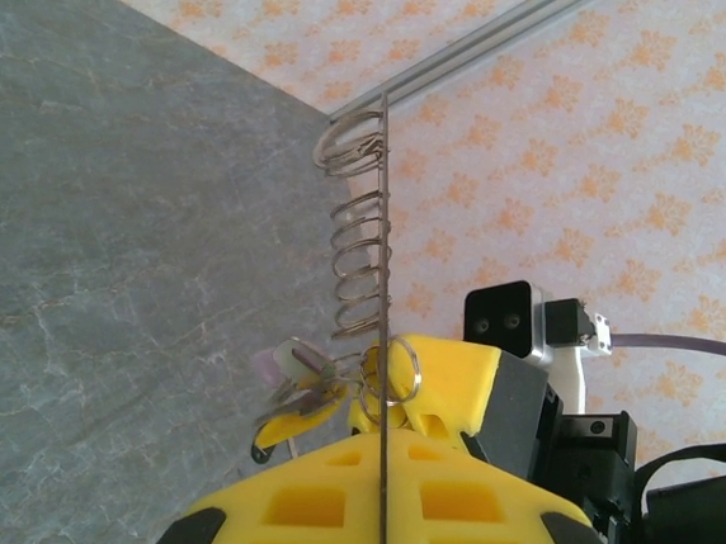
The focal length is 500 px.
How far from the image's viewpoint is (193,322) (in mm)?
445

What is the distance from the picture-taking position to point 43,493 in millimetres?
304

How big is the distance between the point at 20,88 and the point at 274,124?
0.33m

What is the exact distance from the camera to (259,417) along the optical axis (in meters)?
0.47

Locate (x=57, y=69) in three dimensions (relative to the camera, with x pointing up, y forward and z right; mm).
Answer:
(168, 413, -252)

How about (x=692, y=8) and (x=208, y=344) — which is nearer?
(x=208, y=344)

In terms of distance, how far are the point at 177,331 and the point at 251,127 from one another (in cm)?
30.9

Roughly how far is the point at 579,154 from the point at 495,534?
0.73m

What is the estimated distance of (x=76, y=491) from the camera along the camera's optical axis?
32.0cm

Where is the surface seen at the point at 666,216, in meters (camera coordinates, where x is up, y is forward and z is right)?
(0.073, 0.642, 0.400)

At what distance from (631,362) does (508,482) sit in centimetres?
68.3

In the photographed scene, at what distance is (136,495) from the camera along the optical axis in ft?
1.15

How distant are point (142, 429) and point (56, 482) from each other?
6.7cm

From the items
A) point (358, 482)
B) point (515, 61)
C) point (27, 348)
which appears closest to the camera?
point (358, 482)

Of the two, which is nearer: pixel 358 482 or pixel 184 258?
pixel 358 482

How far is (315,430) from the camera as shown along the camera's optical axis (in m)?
0.54

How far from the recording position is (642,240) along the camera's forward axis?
2.149ft

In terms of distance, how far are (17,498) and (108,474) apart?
0.06 m

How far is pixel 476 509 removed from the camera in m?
0.07

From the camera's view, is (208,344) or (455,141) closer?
(208,344)

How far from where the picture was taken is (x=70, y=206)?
382 millimetres

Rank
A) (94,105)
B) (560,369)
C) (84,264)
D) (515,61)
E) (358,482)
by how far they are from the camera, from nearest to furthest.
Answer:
(358,482)
(560,369)
(84,264)
(94,105)
(515,61)

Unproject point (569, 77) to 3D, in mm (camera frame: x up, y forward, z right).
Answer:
(280, 707, 298)
